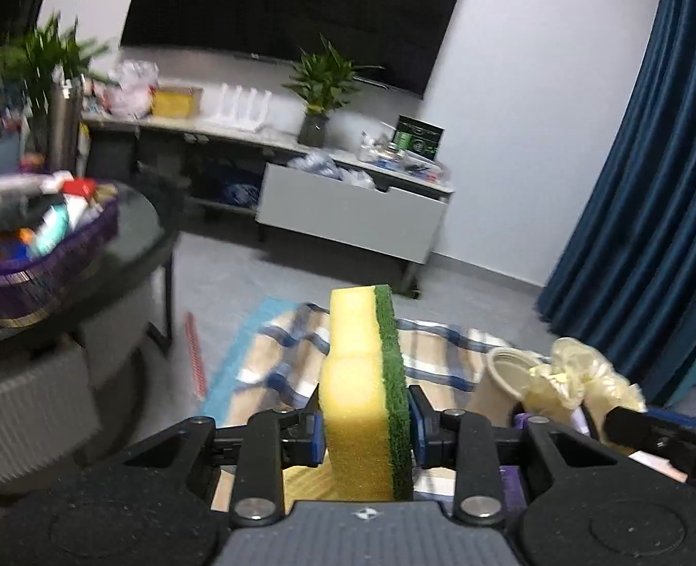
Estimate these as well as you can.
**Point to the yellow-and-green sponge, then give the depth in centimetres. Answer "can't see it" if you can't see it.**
(364, 393), 12 cm

